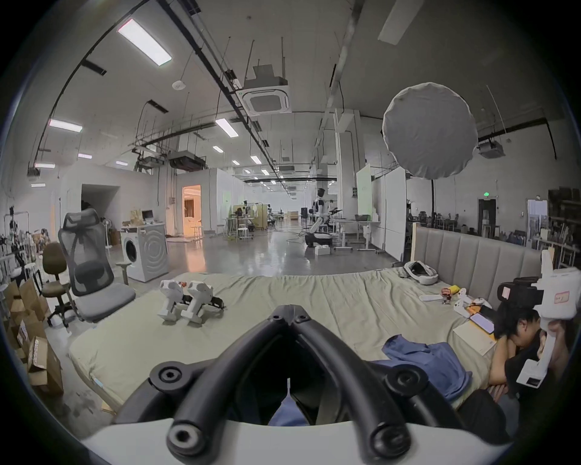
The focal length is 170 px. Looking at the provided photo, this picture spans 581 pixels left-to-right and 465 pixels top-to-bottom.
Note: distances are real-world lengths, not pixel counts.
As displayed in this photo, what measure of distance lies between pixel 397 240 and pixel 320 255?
1.658m

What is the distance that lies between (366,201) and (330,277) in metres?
3.604

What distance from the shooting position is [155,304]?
2.319 feet

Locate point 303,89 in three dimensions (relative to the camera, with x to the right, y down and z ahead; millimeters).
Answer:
(439, -4868, 4507)

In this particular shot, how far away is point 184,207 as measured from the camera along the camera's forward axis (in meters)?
6.757

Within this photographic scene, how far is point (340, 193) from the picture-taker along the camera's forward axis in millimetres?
6063

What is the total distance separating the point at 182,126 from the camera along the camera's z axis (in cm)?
546.8

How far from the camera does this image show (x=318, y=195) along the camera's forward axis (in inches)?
175.64

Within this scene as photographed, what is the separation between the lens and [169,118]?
15.802 feet

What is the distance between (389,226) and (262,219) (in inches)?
212.73

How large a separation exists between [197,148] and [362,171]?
680.7 cm

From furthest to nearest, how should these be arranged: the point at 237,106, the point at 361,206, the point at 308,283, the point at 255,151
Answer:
the point at 255,151
the point at 361,206
the point at 237,106
the point at 308,283

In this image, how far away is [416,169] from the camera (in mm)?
1154

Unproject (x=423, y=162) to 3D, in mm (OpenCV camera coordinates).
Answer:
(1099, -584, 1070)

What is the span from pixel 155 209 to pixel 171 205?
30.64 inches

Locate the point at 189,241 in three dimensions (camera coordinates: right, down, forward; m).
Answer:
(-3.611, 0.292, 5.501)

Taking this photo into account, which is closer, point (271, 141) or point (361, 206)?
point (361, 206)

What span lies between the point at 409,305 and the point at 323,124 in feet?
22.318

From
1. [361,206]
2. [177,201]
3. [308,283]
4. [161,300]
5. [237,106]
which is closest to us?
[161,300]

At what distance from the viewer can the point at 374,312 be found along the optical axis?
69.4 centimetres

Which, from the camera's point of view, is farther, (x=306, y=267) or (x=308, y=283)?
(x=306, y=267)

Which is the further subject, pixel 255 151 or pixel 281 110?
pixel 255 151

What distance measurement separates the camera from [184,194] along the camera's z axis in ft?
22.434
